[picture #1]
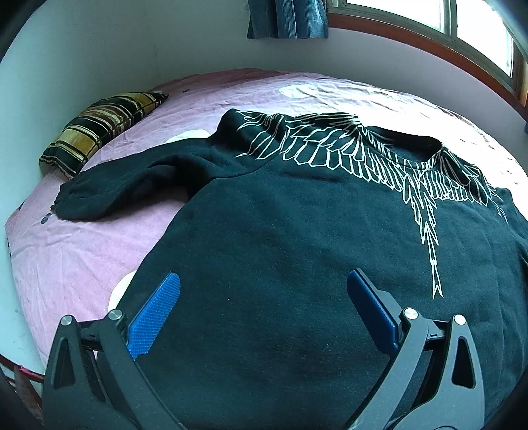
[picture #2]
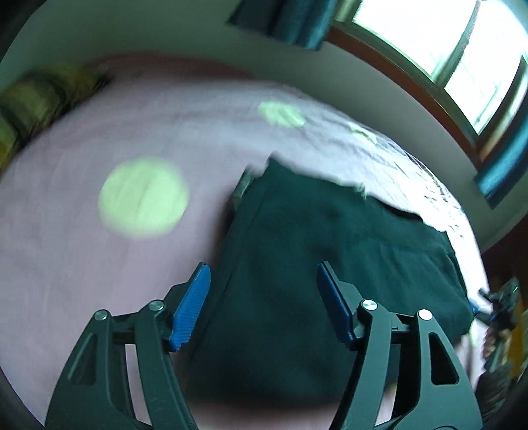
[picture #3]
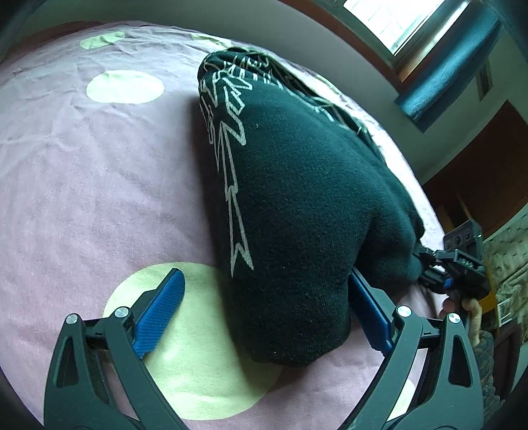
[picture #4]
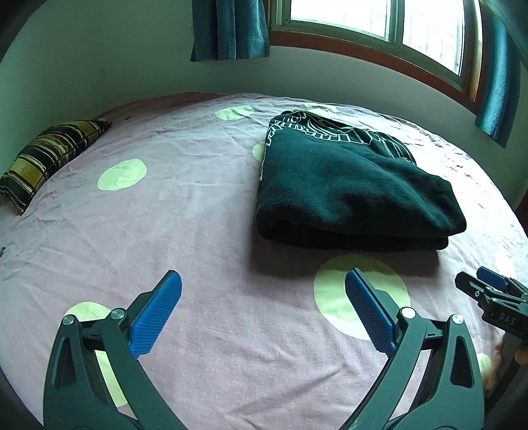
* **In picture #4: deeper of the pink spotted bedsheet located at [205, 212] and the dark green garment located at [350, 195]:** pink spotted bedsheet
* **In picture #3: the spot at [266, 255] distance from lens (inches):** 3.5
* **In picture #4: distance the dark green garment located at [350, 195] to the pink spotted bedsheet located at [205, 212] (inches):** 6.7
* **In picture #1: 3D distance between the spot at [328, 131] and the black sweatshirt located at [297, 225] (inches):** 7.1
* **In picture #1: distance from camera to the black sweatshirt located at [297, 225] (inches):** 7.4
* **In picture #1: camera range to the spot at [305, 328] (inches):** 5.0
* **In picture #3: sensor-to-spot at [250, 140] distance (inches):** 4.1
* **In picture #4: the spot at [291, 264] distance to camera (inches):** 7.8
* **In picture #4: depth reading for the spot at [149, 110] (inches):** 21.9
